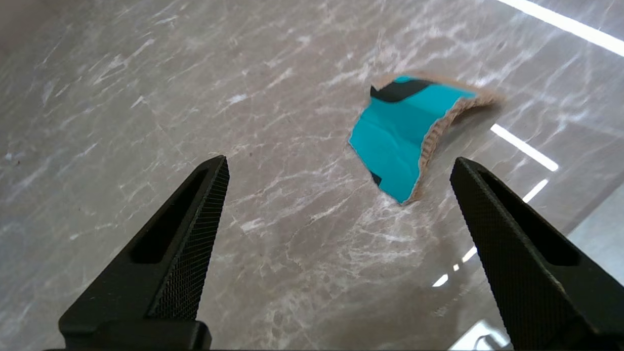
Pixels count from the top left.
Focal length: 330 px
Depth estimate for pixel (x=556, y=57), please. Answer: 21.4 centimeters
Pixel (x=497, y=233) — depth? Answer: 10.1 centimeters
Compute the depth of pixel (x=290, y=202) in camera coordinates. Answer: 22.9 centimeters
In this picture, how far from the camera is pixel (x=570, y=153)? Answer: 18.7 centimeters
what is distance of pixel (x=208, y=54) to the camera Answer: 32.3 centimeters
